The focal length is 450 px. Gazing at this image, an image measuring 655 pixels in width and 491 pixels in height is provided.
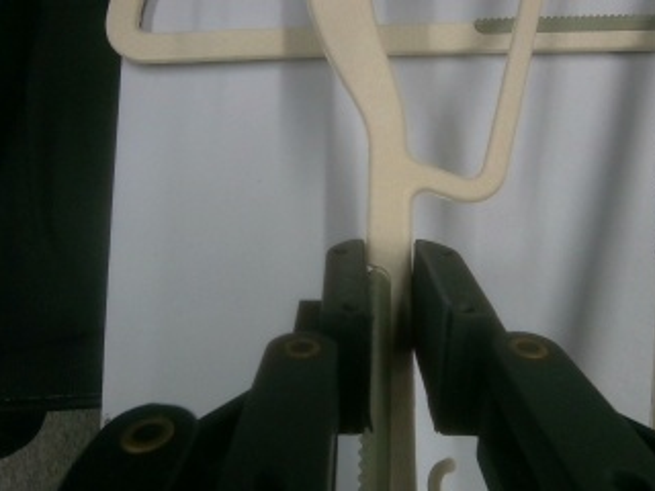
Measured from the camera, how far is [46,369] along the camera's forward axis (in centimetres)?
27.9

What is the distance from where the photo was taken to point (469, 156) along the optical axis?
15.1cm

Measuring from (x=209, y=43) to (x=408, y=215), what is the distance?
0.351 feet

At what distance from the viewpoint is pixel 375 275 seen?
9.9 centimetres

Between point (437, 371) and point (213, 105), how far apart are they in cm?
12.7

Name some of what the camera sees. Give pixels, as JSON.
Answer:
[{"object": "clamped hanger", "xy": [385, 154]}]

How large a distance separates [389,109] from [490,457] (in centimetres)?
8.5

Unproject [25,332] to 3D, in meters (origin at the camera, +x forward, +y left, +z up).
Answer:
(0.274, 0.182, -0.053)

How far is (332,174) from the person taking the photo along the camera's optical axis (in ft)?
0.509

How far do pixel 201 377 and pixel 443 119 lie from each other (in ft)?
0.398

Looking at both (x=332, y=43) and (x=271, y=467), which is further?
(x=332, y=43)

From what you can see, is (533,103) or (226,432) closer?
(226,432)

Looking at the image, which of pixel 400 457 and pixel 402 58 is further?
pixel 402 58

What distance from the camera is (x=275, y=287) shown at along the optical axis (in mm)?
153

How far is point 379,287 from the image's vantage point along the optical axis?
0.098m

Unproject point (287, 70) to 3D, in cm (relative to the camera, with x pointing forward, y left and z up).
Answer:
(16.0, 1.4, 6.3)

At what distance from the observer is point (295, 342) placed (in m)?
0.072

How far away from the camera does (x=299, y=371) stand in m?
0.065
